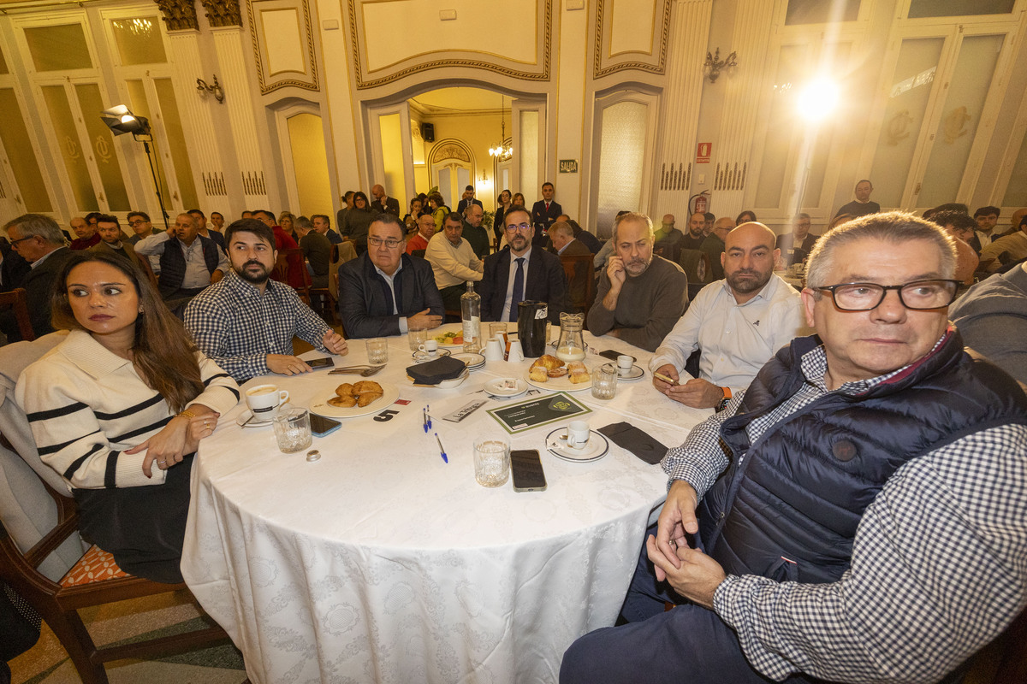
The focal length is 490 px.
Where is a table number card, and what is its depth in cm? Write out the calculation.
Location: (538, 411)
Opposite edges: (492, 416), (590, 408)
Size in the image = √((590 - 492)² + (416 - 408)²) = 98 px
True size ≈ 16.3 cm
Distance from the camera = focal length · true size / size in the image = 490 · 16.3 / 98 = 81.5 cm
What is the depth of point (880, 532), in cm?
48.6
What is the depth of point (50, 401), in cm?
69.2
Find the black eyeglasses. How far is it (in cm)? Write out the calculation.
Location: (905, 294)
Opposite edges: (813, 288), (955, 292)
Size in the image = √((955 - 813)² + (292 - 288)²) = 142 px
True size ≈ 15.8 cm
Distance from the camera = focal length · true size / size in the image = 490 · 15.8 / 142 = 54.5 cm
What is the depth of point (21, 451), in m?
0.70
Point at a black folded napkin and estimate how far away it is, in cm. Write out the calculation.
Location: (636, 441)
Opposite edges: (606, 426), (662, 456)
Size in the image = √((662 - 606)² + (456 - 426)²) = 64 px
True size ≈ 9.5 cm
Distance from the camera = focal length · true size / size in the image = 490 · 9.5 / 64 = 72.7 cm
